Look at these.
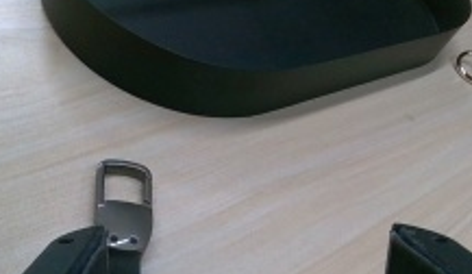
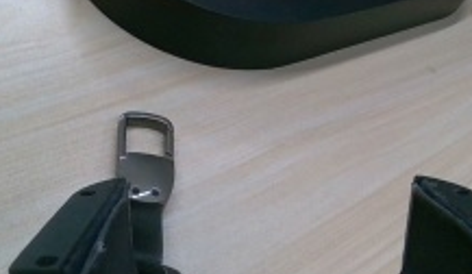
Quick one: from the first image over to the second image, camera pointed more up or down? down
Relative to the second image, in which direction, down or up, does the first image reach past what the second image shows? up
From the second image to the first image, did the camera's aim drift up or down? up
